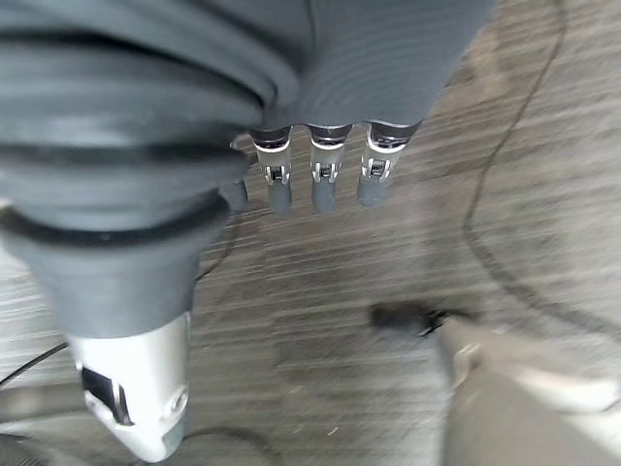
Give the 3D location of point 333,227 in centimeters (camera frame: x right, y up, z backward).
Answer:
(7.5, 4.1, -61.1)

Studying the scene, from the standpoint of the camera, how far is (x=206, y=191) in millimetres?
64

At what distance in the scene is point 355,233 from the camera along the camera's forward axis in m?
0.599

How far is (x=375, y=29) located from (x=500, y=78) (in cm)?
64.5

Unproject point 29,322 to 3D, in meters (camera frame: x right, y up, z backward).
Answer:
(-0.717, -0.200, -0.824)

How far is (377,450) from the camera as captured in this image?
56.4 centimetres

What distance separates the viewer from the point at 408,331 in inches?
22.06

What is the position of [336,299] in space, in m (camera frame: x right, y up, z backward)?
(0.079, -0.101, -0.601)

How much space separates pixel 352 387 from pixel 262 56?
2.024 feet

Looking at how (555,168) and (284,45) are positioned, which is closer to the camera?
(284,45)

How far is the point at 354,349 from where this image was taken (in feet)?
1.925

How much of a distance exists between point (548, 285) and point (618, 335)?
0.398 ft

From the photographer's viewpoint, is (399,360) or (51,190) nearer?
(51,190)

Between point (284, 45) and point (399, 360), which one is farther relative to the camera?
point (399, 360)

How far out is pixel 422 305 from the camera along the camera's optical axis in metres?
0.560

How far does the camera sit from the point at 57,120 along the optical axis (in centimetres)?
4.4

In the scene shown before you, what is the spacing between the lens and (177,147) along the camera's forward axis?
0.054 meters

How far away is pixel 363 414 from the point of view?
57.5cm

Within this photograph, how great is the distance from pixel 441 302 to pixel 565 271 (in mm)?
196

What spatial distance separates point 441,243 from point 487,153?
17.4 centimetres

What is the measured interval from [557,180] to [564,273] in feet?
0.509
